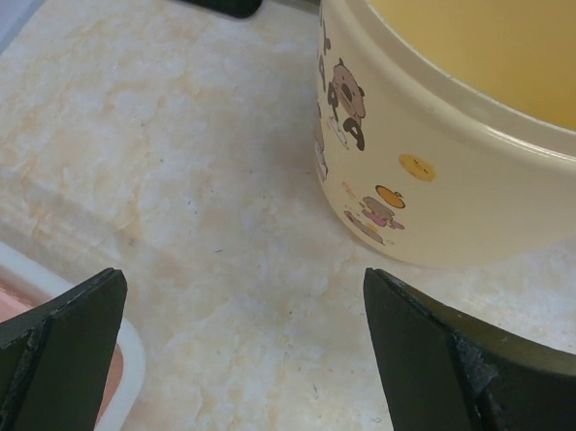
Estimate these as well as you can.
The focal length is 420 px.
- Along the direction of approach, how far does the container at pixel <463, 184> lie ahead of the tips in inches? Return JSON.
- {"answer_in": 1.8}
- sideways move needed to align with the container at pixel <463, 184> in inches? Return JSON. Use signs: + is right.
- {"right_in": 3.6}
